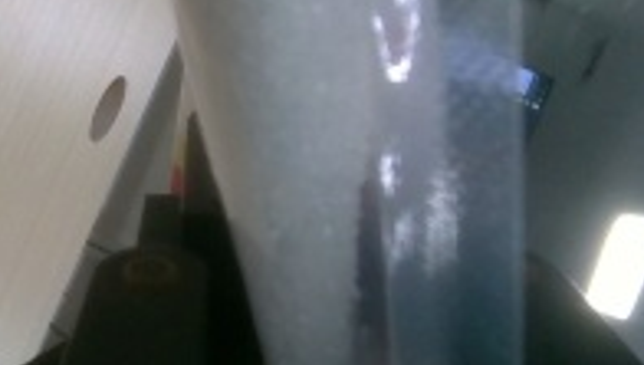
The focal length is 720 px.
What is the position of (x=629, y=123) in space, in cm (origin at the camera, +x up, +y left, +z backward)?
(31.4, -153.5, -385.4)

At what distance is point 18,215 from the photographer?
427 mm

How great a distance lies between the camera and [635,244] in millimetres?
3675

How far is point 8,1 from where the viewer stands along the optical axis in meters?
0.300

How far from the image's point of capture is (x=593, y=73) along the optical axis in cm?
403.3

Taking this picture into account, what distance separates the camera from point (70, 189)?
1.646ft

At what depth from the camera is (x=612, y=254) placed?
3734mm

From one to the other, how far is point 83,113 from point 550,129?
385.0 cm

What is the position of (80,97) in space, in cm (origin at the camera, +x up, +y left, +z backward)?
(5.4, 15.4, -43.8)

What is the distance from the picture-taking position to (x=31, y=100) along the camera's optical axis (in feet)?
1.219

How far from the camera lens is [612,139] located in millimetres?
3884

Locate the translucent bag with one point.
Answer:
[330, 44]
